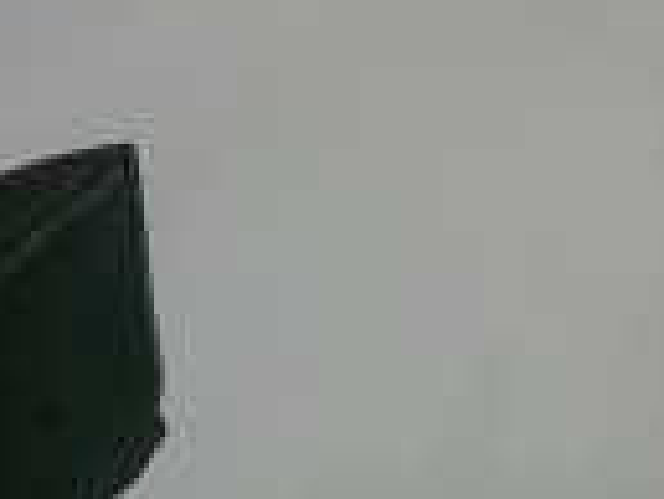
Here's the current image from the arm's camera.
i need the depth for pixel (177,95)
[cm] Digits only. 36.7
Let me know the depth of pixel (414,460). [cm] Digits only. 26.1
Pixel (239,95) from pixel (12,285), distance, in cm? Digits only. 29.0
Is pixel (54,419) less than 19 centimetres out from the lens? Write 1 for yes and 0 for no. 1
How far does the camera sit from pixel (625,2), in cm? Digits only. 37.7
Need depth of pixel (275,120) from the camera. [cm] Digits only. 35.2
